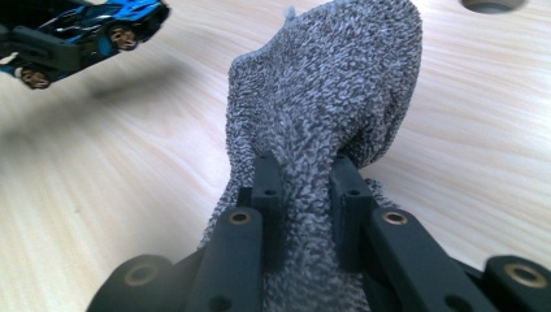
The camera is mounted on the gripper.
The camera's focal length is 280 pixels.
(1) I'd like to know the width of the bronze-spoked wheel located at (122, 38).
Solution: 2.0 cm
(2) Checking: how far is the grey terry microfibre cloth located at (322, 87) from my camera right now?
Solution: 9.4 cm
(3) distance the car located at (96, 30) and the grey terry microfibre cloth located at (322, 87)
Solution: 21.2 cm
